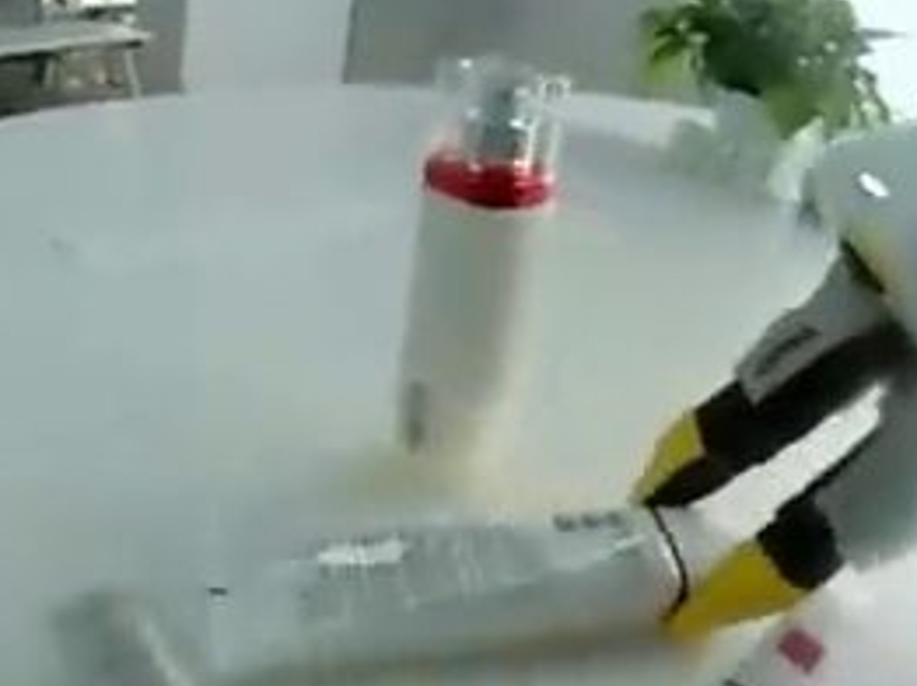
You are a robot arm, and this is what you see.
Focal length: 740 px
If the robot picked up the tall white bottle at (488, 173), which way would it have to carry it in the image to reach the potted plant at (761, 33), down or up?
=> up
For the potted plant, the stationary target, which direction must the tall white bottle be moved horizontally in the image?
=> right
Would you say the tall white bottle is narrower than 3 cm?
=> no
Does sliding the tall white bottle across to the potted plant bring it closer to the camera or take it farther from the camera?
=> farther
